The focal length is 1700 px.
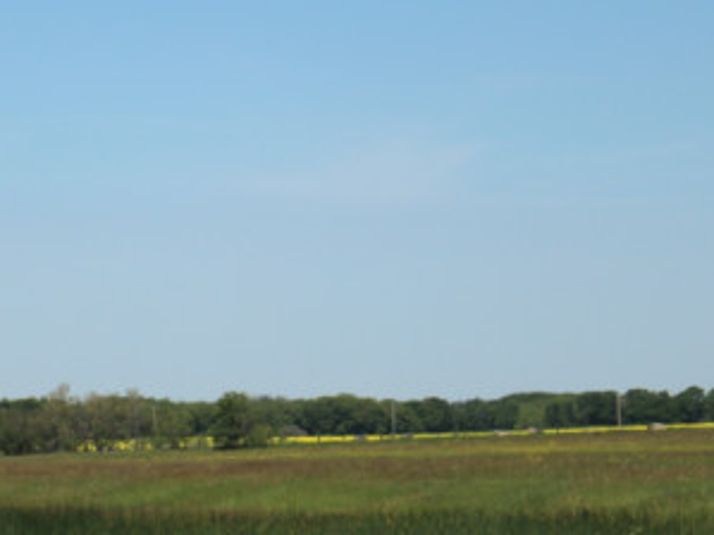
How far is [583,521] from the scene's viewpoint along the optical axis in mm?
39301

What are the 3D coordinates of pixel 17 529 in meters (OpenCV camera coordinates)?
(-9.10, 7.04, 44.87)

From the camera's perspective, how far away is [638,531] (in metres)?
36.5

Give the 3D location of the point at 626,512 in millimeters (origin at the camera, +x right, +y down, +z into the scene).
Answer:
(6882, 6321, 44619)

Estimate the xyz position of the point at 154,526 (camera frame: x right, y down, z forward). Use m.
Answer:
(-5.36, 6.89, 44.68)

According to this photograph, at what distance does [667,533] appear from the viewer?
36.1m

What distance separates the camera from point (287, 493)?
2516 inches

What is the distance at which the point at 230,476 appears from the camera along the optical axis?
73.5 m

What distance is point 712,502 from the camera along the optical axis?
47.9 meters

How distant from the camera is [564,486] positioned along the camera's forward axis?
56.5 m

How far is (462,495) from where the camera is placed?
57.7 metres

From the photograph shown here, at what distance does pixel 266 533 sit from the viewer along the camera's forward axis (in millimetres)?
39852
